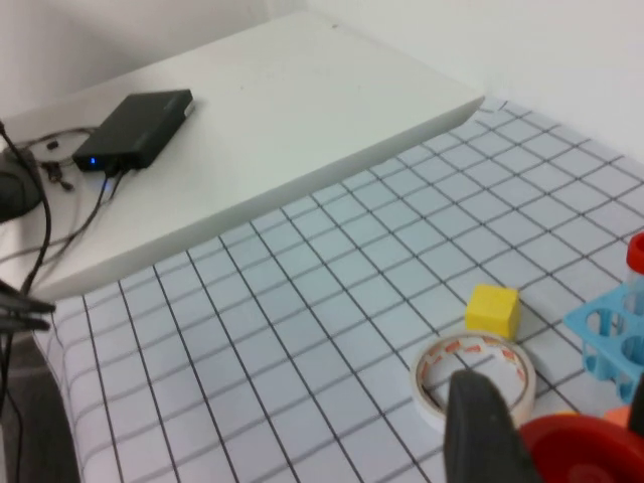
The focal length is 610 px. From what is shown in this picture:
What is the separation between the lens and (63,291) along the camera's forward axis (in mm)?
711

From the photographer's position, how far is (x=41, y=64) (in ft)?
4.323

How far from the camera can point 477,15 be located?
2.556 ft

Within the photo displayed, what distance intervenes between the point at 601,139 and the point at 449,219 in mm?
201

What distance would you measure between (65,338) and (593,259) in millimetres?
493

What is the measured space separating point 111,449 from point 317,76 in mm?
712

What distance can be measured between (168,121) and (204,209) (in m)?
0.262

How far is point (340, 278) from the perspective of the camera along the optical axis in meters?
0.577

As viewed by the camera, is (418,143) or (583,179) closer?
(583,179)

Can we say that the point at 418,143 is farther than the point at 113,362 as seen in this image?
Yes

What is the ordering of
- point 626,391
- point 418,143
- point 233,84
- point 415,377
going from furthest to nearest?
point 233,84 → point 418,143 → point 415,377 → point 626,391

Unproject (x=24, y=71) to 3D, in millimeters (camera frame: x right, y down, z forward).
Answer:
(-619, -381, 1310)

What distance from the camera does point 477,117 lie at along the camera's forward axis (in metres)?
0.753

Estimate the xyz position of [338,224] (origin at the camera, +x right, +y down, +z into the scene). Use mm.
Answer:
(25, -27, 643)

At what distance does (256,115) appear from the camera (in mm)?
946

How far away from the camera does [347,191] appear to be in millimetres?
688

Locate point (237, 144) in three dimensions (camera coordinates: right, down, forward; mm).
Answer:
(-111, -153, 879)

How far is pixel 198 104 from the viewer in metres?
1.028

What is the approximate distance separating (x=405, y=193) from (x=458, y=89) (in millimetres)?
284

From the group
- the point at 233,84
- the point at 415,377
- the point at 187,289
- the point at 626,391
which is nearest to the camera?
the point at 626,391

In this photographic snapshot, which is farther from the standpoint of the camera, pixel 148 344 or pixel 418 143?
pixel 418 143

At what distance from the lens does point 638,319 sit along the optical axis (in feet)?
1.261

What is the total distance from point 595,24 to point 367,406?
17.35 inches
